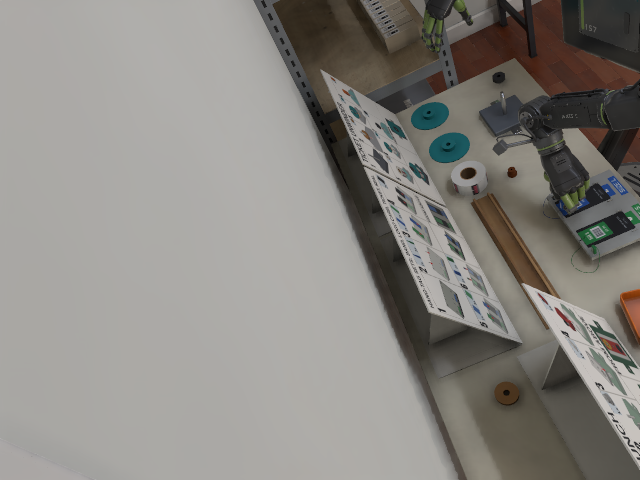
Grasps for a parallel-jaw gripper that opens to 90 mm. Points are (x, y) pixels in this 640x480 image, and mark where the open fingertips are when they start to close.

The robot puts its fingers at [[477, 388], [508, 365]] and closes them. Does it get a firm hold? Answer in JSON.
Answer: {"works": false, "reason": "misses"}

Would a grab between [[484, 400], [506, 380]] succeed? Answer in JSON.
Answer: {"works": false, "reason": "slips"}

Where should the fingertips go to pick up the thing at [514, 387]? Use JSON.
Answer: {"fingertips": [[489, 397], [524, 389]]}

